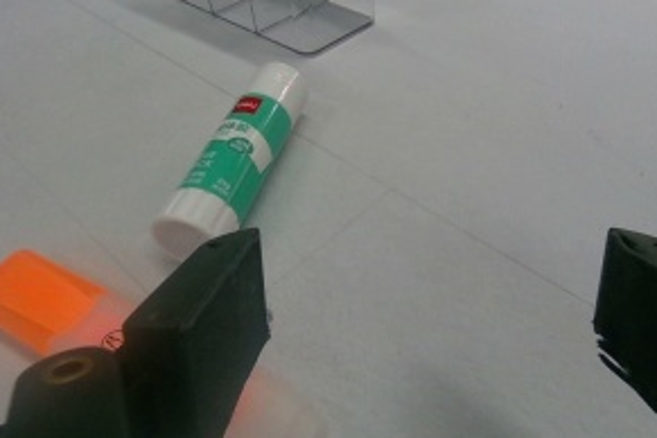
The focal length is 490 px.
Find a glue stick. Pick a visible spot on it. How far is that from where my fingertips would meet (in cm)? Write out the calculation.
Where the fingertips would meet: pixel (426, 260), depth ~ 11.2 cm
Glue stick: pixel (206, 208), depth ~ 15.8 cm
Ahead = object depth - fingertip depth = 15.8 - 11.2 = 4.6 cm
Right of the fingertips ~ -6.7 cm
Down from the fingertips ~ -1.4 cm
Total distance = sqrt(ahead**2 + right**2 + down**2) = sqrt(4.6**2 + (-6.7)**2 + (-1.4)**2) = 8.2 cm
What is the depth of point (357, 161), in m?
0.210
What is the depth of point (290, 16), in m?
0.271
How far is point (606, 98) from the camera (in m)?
0.241
